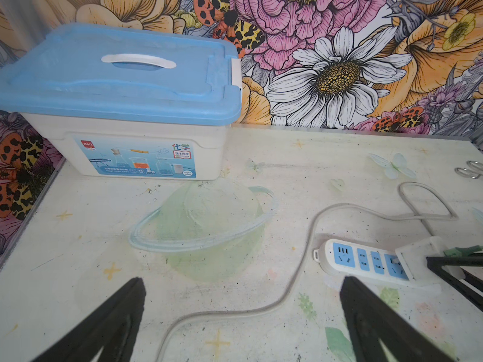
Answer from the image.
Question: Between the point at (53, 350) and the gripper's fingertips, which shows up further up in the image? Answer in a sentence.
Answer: In the image, the gripper's fingertips appear further up.

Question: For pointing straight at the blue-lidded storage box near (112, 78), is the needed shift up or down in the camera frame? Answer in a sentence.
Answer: Nudge it up.

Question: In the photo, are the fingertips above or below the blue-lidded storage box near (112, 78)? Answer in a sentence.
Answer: In the photo, the fingertips are below the blue-lidded storage box near (112, 78).

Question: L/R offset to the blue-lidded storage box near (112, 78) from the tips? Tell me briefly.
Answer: Should be 19.7 cm to the left.

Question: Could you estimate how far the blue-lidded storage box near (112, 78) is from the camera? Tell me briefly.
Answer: Looks like 30.2 cm.

